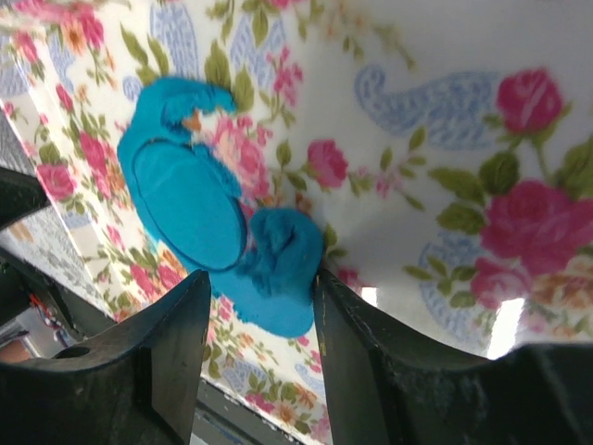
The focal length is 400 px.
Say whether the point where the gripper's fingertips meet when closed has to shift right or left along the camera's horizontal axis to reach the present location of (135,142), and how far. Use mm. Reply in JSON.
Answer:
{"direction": "left", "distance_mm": 58}

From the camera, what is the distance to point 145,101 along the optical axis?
15.7cm

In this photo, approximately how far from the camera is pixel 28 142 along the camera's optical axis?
22.6cm

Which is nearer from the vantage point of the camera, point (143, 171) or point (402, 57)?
point (402, 57)

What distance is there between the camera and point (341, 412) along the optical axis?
0.096 meters

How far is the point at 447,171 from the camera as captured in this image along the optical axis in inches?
4.20

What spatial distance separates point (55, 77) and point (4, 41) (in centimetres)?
4.0

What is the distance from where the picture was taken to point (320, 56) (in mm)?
109

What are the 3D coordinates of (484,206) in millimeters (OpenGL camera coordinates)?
(48, 4, -106)

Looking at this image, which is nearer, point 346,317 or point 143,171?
point 346,317

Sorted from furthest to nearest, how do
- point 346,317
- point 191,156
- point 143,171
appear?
point 143,171 > point 191,156 > point 346,317

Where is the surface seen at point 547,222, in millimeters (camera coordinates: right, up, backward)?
(59, 0, -100)

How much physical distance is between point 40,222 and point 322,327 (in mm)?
321

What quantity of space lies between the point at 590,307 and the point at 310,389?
13.6 centimetres

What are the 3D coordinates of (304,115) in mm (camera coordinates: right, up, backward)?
(2, 32, -121)

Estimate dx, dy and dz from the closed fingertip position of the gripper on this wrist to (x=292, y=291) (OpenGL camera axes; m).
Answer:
(0.011, -0.007, -0.008)

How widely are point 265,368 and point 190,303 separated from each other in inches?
5.13

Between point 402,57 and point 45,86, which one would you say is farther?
point 45,86

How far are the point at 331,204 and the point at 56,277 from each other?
1.274ft

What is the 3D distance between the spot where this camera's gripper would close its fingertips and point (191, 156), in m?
0.056

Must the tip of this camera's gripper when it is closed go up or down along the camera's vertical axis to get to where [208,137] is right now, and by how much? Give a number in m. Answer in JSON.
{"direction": "up", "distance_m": 0.052}

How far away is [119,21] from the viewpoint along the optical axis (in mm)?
146

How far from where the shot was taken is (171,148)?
161mm

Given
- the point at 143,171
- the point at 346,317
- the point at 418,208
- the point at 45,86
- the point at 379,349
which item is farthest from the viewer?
the point at 45,86

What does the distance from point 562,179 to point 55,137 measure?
247 mm

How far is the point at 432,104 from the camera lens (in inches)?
3.97

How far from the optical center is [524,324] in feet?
0.387
